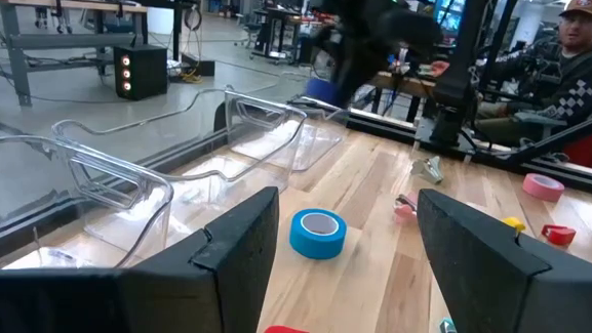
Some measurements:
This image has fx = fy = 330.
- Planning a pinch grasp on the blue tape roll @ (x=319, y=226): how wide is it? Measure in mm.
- The blue tape roll @ (x=319, y=226): about 59 mm.
